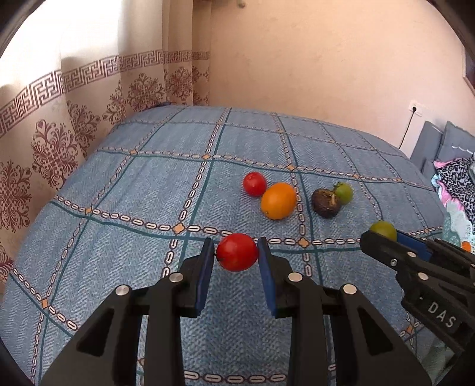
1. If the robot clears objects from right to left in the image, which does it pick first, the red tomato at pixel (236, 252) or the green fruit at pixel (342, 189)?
the green fruit
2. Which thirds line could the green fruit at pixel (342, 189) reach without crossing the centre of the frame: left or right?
right
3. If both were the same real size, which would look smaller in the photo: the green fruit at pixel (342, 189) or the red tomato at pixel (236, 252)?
the green fruit
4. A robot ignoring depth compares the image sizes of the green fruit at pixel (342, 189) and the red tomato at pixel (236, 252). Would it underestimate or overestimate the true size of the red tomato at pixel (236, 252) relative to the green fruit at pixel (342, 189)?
overestimate
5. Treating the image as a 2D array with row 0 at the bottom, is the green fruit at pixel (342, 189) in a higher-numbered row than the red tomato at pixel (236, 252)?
yes
